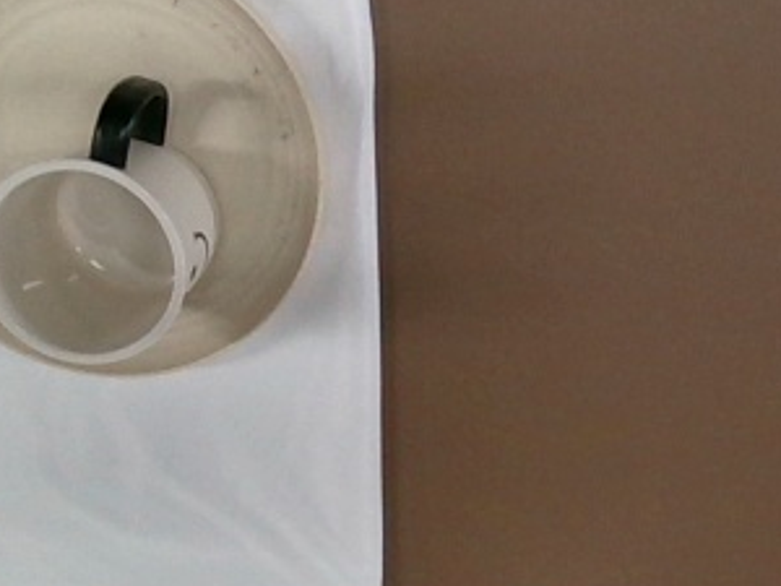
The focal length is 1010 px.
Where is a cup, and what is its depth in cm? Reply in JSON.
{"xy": [92, 248], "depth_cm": 54.1}
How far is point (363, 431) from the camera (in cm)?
57.7
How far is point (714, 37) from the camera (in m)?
0.515
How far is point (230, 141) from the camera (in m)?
0.524
